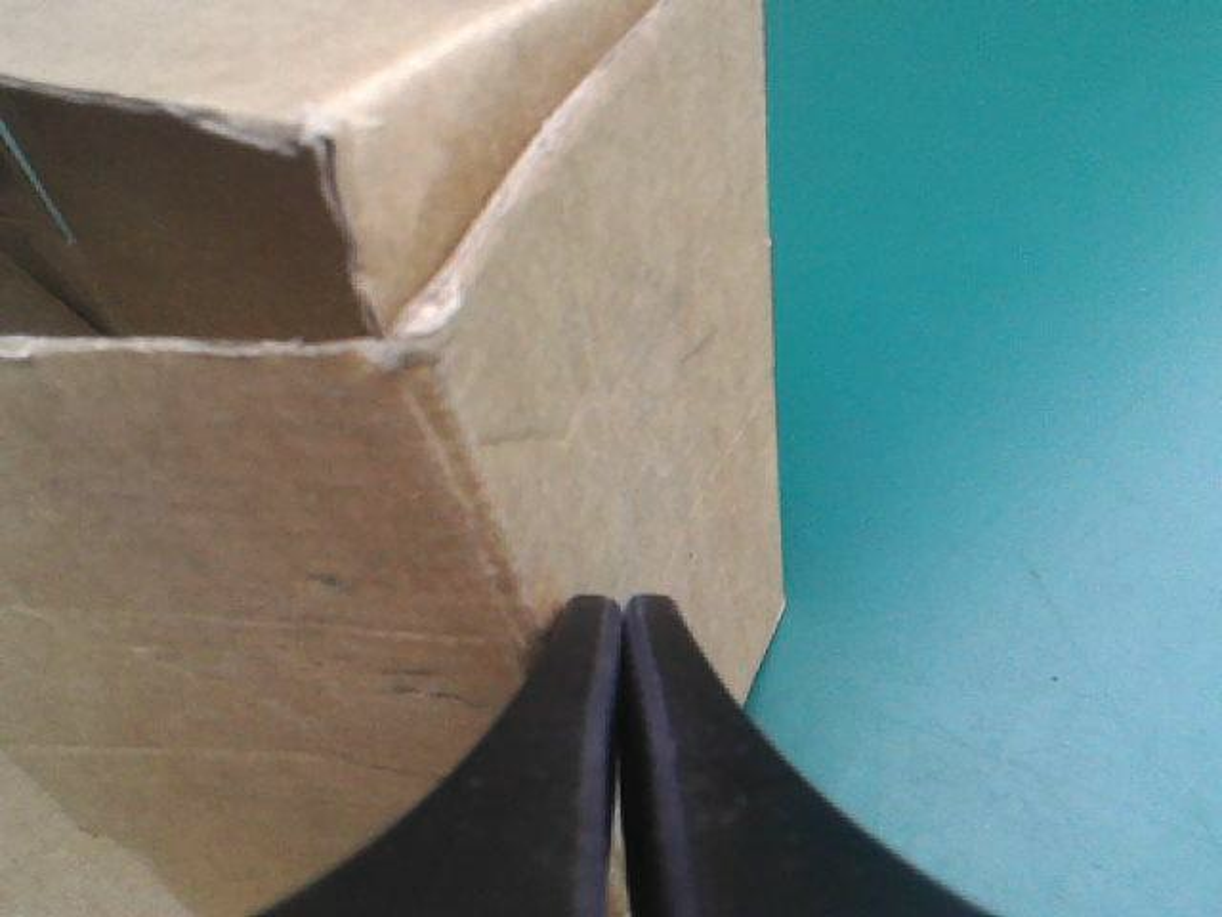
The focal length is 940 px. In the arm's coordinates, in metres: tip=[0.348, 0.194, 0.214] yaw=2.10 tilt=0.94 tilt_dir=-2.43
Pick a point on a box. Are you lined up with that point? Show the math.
Box: pixel (417, 377)
Going straight down, the gripper lands at: (739, 828)
Error right in the picture ≈ -0.007 m
Error up in the picture ≈ 0.011 m
Picture right, in the arm's axes = (cos(yaw), sin(yaw)) = (cos(2.10), sin(2.10)) = (-0.505, 0.863)
Picture up, in the arm's axes = (-sin(yaw), cos(yaw)) = (-0.863, -0.505)
Move = error right · picture right + error up · picture up = -0.007 · (-0.505, 0.863) + 0.011 · (-0.863, -0.505) = (-0.006, -0.012) m
Target = tip + move = (0.348, 0.194) + (-0.006, -0.012) = (0.342, 0.182) m
Length of the move = √((-0.006)² + (-0.012)²) = 0.013 m
Lined up (within 0.02 m)? 0.013 < 0.02, so yes
